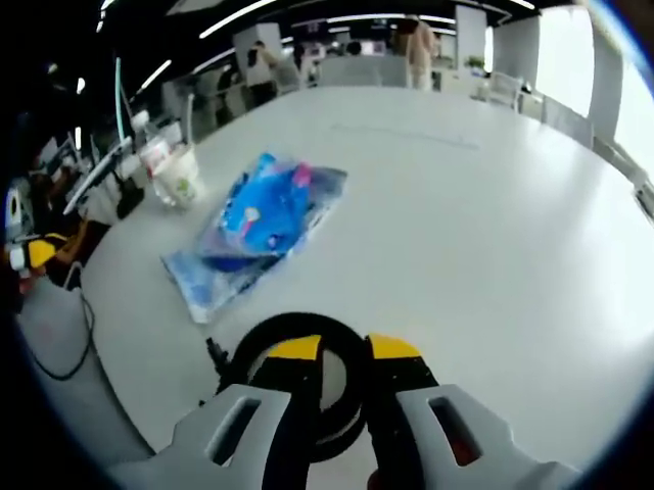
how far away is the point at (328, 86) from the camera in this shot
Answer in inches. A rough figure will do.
34
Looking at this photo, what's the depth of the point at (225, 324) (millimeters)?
156
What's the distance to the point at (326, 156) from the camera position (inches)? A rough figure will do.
13
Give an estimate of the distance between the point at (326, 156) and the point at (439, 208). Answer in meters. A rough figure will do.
0.19
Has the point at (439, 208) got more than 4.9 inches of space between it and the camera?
Yes.
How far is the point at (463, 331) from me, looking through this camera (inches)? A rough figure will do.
5
